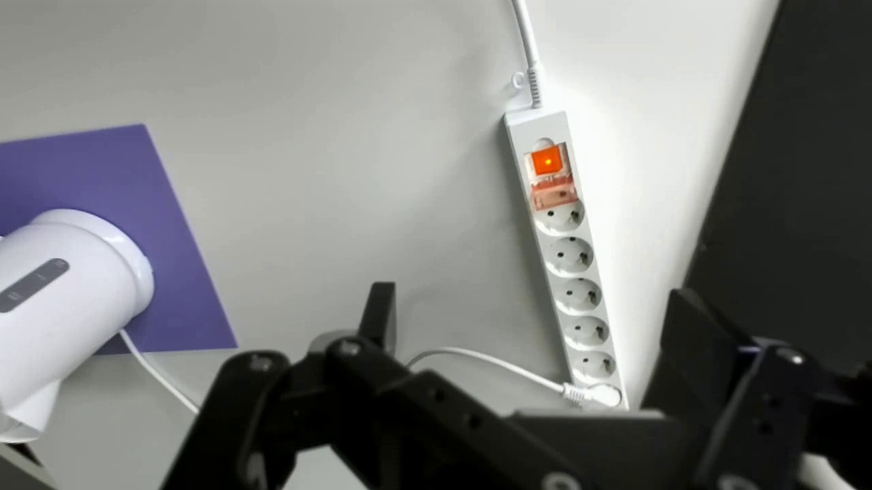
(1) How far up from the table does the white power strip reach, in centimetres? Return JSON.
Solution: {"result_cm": 5.1}
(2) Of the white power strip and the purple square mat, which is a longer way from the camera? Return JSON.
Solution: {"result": "purple square mat"}
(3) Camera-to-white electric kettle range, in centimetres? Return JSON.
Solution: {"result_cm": 44.1}
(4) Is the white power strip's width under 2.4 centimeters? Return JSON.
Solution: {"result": false}
